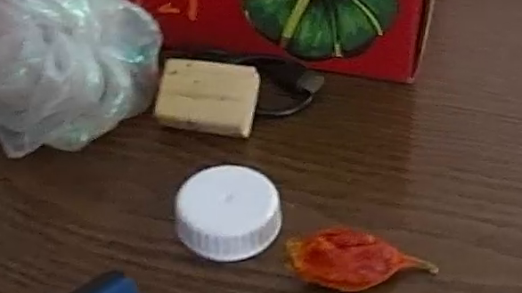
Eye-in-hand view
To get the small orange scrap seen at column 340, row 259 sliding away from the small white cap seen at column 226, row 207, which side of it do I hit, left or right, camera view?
Left
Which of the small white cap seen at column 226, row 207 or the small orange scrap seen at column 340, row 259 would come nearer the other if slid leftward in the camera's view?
The small orange scrap
